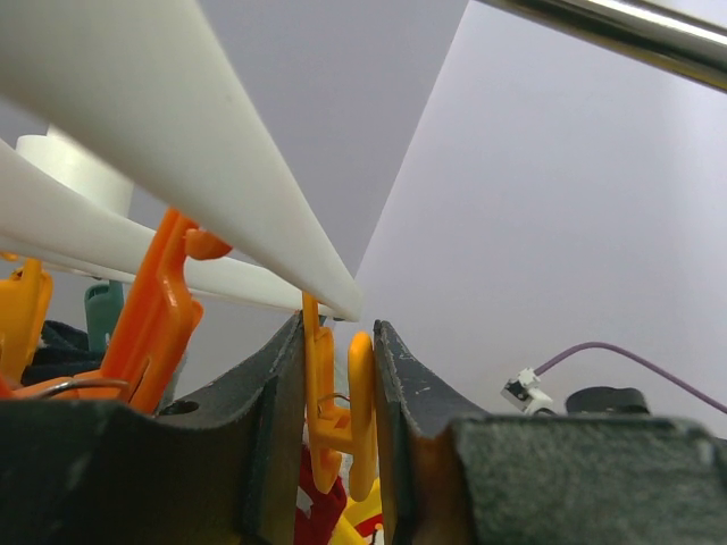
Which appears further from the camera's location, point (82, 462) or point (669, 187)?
point (669, 187)

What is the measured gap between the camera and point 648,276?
0.671 metres

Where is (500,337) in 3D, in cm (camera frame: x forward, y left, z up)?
(80.9, -25.3, -11.4)

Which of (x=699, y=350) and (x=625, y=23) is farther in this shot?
(x=699, y=350)

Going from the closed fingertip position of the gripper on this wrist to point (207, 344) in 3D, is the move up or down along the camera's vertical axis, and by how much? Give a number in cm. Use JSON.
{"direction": "down", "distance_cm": 8.8}

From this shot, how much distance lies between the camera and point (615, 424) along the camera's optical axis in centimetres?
3.4

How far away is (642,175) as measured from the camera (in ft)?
2.162

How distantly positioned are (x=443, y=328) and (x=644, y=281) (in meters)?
0.349

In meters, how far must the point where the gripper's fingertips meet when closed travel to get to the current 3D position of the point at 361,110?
0.638

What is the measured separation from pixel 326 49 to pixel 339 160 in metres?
0.175

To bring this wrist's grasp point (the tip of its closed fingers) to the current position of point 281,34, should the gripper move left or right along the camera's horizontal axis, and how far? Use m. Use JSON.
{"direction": "left", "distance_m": 0.094}

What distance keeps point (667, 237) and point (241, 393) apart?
2.443ft

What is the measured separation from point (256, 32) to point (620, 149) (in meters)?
0.548

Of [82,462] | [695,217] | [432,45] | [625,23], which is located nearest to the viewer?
[82,462]

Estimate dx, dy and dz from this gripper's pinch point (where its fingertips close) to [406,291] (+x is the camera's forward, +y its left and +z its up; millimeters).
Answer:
(756, -96, -14)

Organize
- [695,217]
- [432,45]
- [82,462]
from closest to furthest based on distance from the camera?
[82,462] < [695,217] < [432,45]

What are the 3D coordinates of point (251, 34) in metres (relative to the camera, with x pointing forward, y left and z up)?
(0.517, 0.129, 0.282)

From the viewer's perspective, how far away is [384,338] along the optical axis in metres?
0.122

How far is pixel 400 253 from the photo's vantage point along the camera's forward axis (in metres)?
0.903

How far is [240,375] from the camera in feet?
0.311

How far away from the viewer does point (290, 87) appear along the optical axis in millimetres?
593

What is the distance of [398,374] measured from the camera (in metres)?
0.096

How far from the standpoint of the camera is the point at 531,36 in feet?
2.358

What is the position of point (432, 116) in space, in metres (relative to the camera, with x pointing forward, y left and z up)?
(0.830, -0.132, 0.298)

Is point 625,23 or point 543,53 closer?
point 625,23

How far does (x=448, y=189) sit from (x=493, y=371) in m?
0.350

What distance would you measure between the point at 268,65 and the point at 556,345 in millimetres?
624
